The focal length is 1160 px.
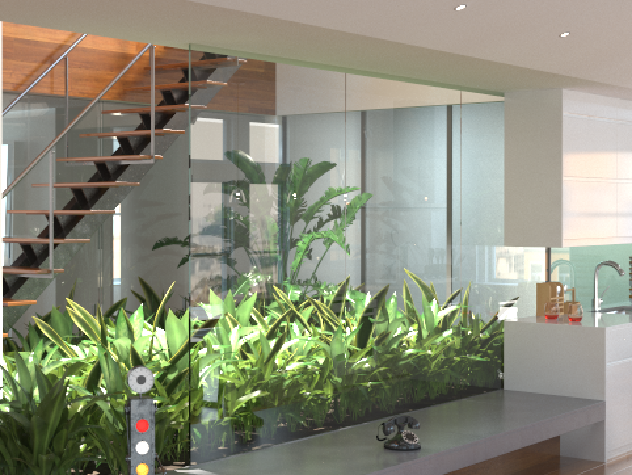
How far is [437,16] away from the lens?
5.01 meters

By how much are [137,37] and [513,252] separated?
3496 millimetres

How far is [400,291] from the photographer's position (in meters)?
6.57

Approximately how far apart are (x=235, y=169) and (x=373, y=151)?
115 centimetres

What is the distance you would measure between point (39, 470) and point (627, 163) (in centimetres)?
498

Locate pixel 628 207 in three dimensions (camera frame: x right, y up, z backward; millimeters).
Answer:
(2133, 204, -8104)

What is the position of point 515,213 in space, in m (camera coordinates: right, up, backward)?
(1.26, 0.16, -7.46)

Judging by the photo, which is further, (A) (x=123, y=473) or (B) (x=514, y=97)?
(B) (x=514, y=97)

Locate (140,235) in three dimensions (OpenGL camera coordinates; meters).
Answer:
(-1.26, 0.01, -8.32)

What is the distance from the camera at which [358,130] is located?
6216 mm

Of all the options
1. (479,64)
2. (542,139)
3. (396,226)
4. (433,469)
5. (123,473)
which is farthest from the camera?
(542,139)

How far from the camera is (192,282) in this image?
5189mm

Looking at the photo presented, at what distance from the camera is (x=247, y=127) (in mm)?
5478

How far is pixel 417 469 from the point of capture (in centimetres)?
544

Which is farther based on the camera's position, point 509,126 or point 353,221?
point 509,126

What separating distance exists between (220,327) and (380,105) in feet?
5.66

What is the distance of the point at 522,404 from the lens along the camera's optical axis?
696cm

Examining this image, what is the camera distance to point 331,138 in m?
6.02

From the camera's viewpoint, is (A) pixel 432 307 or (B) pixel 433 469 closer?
(B) pixel 433 469

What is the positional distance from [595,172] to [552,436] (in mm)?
1946

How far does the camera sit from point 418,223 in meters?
6.71

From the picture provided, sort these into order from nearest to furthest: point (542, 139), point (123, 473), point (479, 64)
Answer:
1. point (123, 473)
2. point (479, 64)
3. point (542, 139)

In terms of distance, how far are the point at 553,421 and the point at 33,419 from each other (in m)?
3.19
